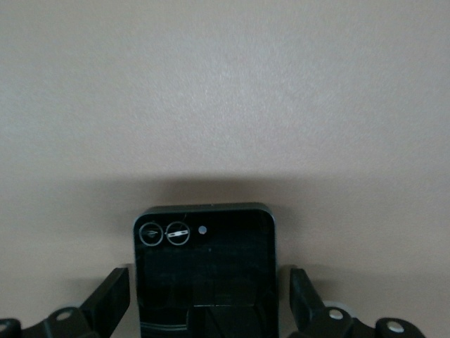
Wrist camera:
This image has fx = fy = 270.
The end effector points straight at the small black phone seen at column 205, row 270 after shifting 0.0 cm left and 1.6 cm up.
